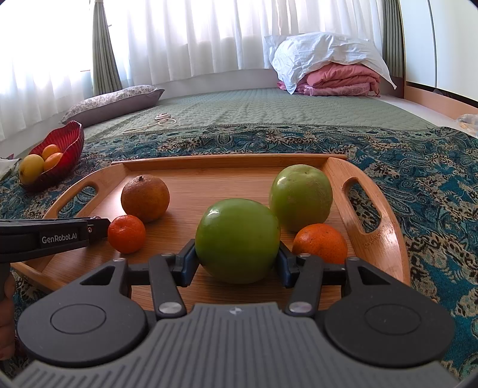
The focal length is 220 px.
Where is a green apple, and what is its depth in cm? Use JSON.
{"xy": [238, 233], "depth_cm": 11.0}
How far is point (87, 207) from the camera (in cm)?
24.6
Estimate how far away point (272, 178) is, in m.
0.28
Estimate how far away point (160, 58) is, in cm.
140.6
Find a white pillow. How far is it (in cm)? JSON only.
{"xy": [302, 54], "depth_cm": 105.6}
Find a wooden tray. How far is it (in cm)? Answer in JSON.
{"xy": [196, 181], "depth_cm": 29.4}
